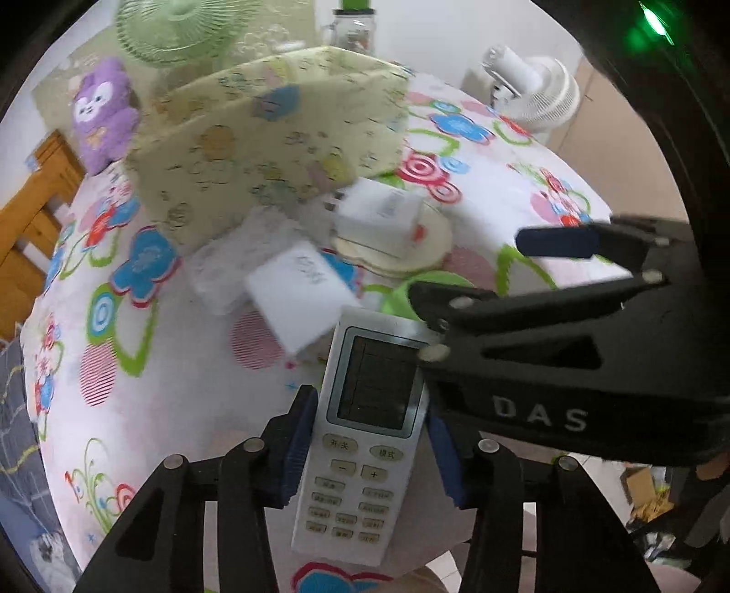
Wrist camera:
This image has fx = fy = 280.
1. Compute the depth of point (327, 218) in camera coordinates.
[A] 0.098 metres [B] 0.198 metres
B
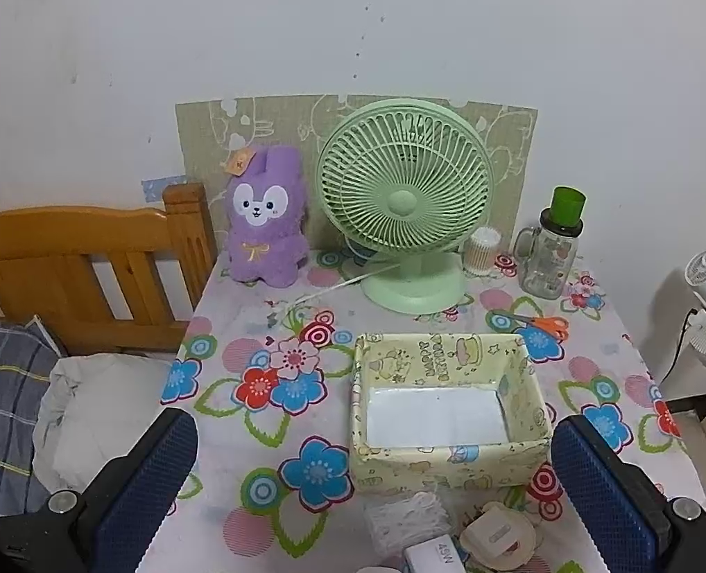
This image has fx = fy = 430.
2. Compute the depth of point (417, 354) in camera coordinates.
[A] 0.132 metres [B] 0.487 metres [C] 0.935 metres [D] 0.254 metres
B
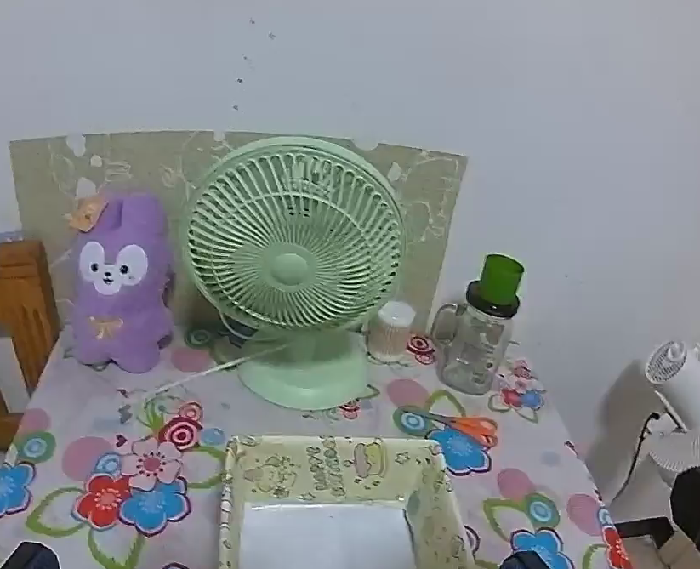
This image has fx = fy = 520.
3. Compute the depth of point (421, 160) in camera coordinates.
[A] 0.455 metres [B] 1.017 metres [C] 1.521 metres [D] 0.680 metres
D
